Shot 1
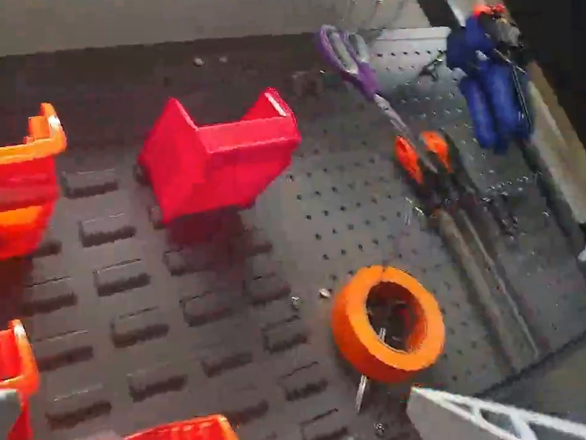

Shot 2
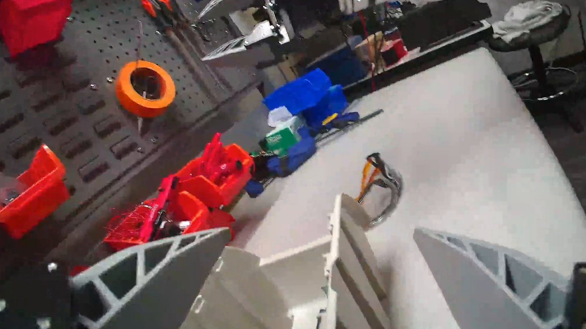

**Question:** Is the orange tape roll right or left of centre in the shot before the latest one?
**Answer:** right

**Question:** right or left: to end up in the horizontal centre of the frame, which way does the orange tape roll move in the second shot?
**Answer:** right

